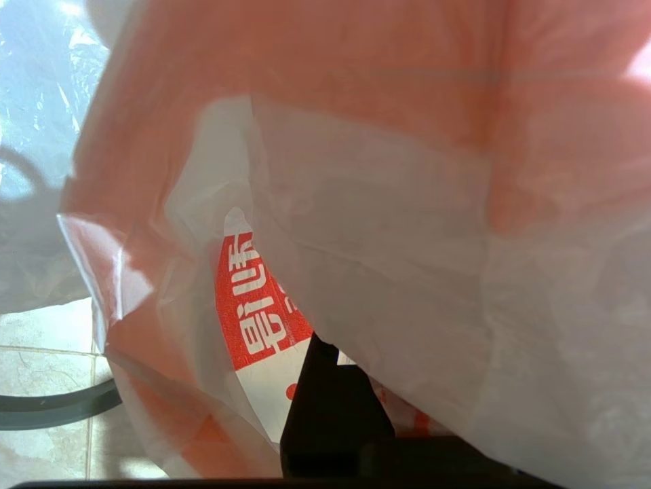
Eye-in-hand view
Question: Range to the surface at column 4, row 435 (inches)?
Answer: 14.8

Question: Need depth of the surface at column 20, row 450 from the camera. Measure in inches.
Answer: 15.1

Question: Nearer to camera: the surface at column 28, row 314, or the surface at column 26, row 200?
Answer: surface at column 26, row 200

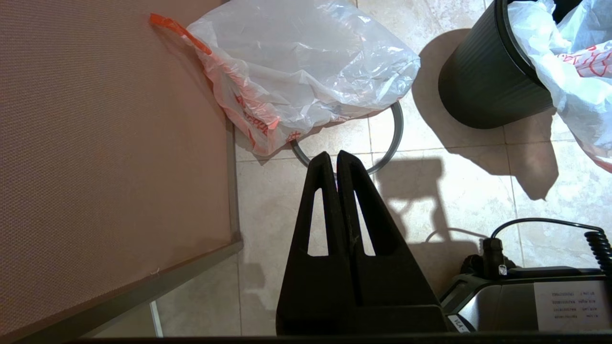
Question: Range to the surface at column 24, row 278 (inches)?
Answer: 8.7

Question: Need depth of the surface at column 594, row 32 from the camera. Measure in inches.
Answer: 17.6

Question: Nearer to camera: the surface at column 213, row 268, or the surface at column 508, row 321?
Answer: surface at column 508, row 321

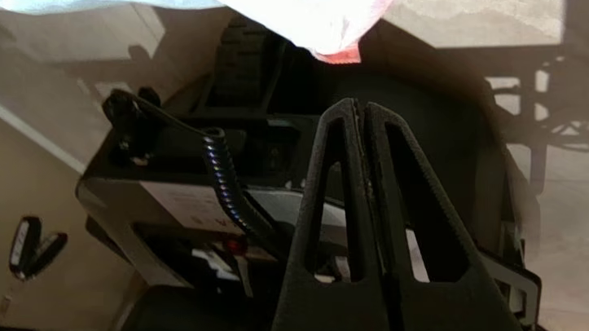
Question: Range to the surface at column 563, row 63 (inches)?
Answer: 21.9

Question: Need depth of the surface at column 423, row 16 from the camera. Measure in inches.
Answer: 21.8

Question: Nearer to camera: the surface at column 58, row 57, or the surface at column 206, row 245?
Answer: surface at column 206, row 245

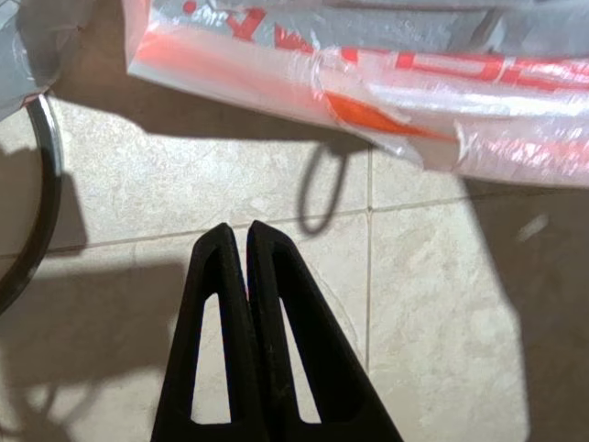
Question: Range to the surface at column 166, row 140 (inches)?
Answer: 16.7

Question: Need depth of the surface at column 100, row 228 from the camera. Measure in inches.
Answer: 16.3

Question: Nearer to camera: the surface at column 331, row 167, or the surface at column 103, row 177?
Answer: surface at column 103, row 177

